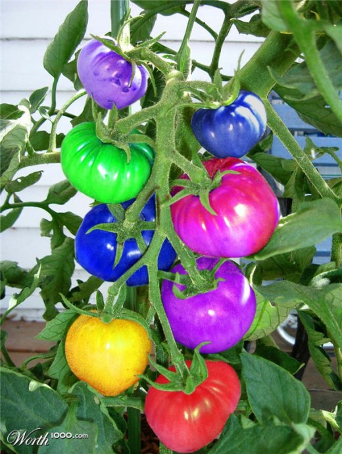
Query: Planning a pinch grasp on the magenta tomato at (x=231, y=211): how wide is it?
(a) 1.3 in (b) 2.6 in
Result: b
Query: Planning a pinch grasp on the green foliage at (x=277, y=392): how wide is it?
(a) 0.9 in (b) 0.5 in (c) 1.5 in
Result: c
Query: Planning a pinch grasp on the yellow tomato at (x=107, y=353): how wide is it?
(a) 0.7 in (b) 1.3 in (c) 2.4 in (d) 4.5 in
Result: c
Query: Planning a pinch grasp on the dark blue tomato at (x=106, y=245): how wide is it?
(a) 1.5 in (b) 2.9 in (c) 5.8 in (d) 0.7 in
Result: b
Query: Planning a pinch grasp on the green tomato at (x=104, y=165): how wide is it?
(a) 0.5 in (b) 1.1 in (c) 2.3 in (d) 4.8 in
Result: c
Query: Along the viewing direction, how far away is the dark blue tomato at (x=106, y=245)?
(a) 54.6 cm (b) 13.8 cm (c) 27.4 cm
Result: a
